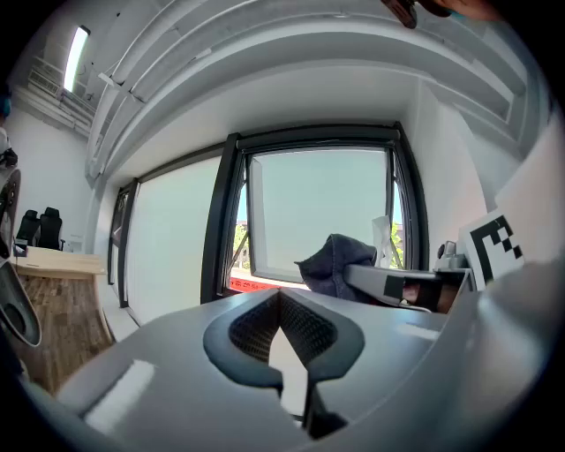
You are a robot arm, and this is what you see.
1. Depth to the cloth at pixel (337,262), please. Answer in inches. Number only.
6.0
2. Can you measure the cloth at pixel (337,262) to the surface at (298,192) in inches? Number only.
24.8
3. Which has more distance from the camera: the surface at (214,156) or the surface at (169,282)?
surface at (169,282)
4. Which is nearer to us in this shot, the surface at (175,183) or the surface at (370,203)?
surface at (370,203)
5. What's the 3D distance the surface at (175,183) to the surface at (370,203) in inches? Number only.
58.6
